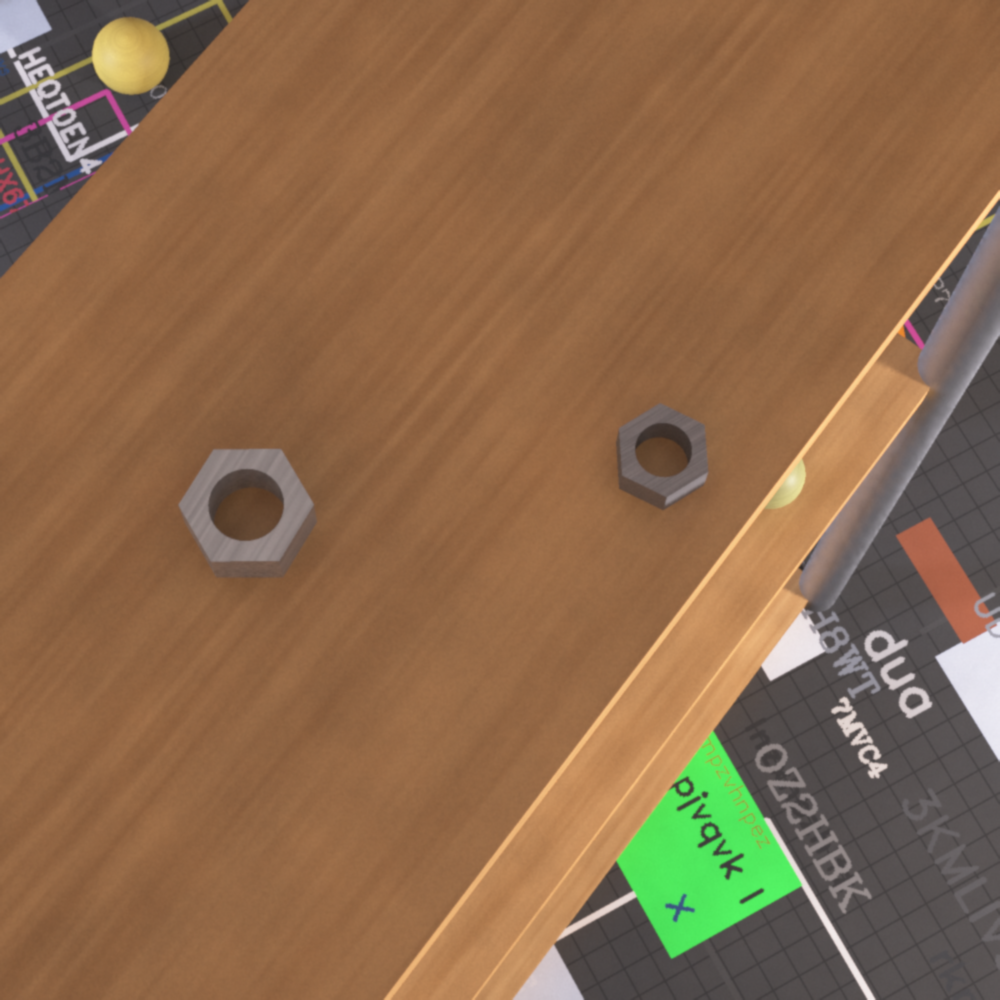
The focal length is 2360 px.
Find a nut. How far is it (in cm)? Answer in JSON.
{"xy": [232, 478], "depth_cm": 52.2}
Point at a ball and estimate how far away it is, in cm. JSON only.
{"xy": [130, 55], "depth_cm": 121.5}
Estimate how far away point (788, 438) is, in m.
0.54
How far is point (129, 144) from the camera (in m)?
0.56
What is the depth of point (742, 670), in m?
1.15
